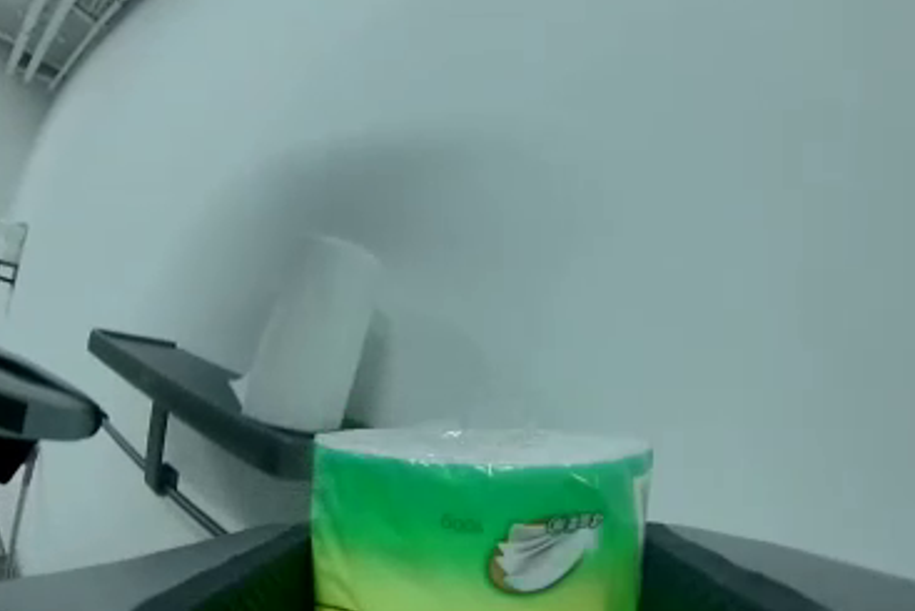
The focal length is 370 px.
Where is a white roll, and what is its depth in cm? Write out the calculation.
Location: (297, 382)
Opposite edges: (268, 321), (362, 348)
Size in pixels = √((362 - 268)² + (348 - 321)²) = 98 px
Real size ≈ 5.2 cm
Depth = focal length · real size / size in pixels = 370 · 5.2 / 98 = 19.6 cm
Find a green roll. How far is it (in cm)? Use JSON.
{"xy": [474, 564], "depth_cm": 5.6}
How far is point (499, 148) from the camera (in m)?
0.243
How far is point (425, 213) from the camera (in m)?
0.254
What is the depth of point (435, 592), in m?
0.055
